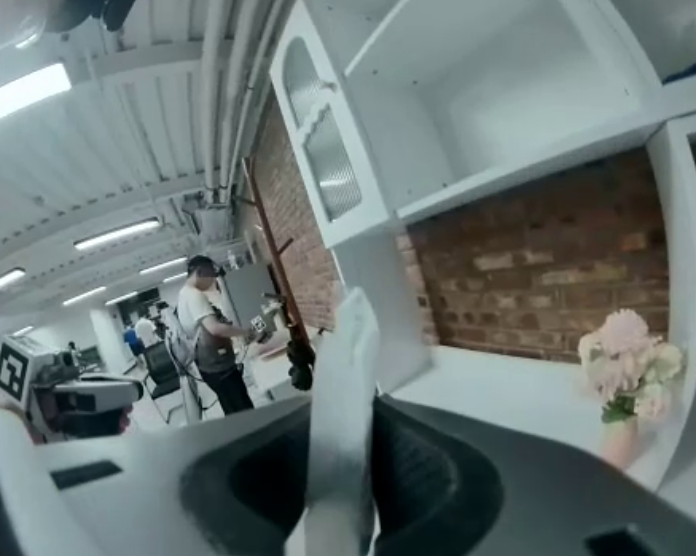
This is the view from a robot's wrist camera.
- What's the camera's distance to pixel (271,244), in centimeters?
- 88.7 cm
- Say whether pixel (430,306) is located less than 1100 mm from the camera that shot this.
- yep
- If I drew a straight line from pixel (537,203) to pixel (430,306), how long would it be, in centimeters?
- 50.5 cm
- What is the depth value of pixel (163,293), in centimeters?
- 400.8 cm
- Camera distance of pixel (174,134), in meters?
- 1.848 m
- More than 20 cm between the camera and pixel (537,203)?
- yep
